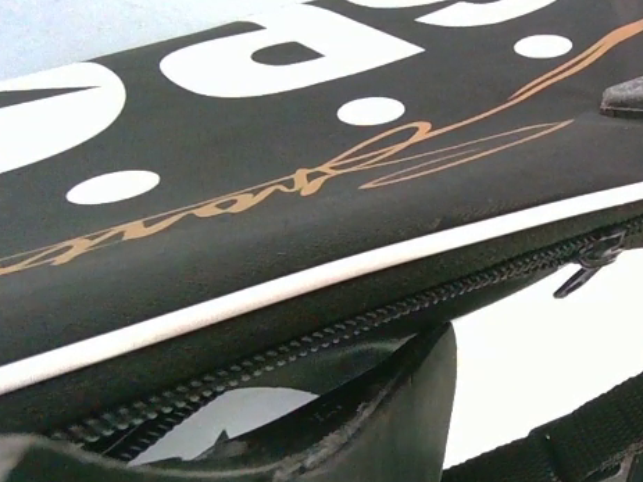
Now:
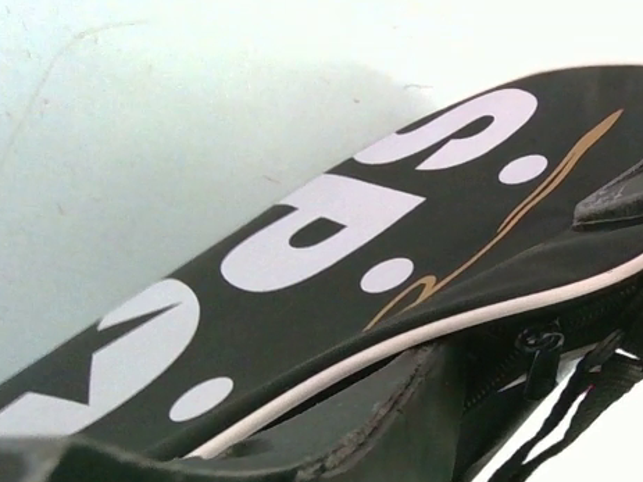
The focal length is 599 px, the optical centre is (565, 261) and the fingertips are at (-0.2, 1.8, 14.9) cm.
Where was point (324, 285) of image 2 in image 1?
[290, 105]
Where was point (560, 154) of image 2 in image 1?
[587, 41]
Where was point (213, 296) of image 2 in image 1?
[145, 88]
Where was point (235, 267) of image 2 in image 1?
[178, 66]
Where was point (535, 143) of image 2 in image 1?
[559, 25]
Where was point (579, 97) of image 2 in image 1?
out of view
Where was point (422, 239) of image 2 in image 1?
[418, 87]
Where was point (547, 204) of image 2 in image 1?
[569, 84]
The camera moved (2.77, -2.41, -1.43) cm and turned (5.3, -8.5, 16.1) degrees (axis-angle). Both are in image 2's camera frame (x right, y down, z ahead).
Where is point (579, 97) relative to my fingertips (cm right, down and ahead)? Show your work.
Match in image 1: out of view, so can't triangulate
Depth by eye: about 26.5 cm
Right of the camera = (x - centre x) * depth / focal length = (579 - 565) * 26.5 / 599 = 0.6 cm
Down from the camera = (y - centre y) * depth / focal length = (97 - 261) * 26.5 / 599 = -7.3 cm
Offset = (right, down, depth) - fingertips = (0.6, -7.3, 26.5) - (-0.2, 1.8, 14.9) = (0.8, -9.1, 11.6) cm
Is that point where the fingertips would close? no
